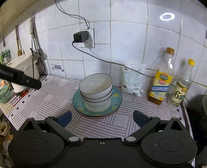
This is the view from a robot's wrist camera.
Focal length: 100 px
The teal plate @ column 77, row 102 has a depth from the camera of 393 mm.
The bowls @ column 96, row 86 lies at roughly 335 mm from the camera.
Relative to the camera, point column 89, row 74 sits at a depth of 537 mm.
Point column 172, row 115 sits 343 mm from the camera.
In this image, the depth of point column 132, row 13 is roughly 276 mm.
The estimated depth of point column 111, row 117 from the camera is 366 mm.
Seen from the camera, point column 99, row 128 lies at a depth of 331 mm.
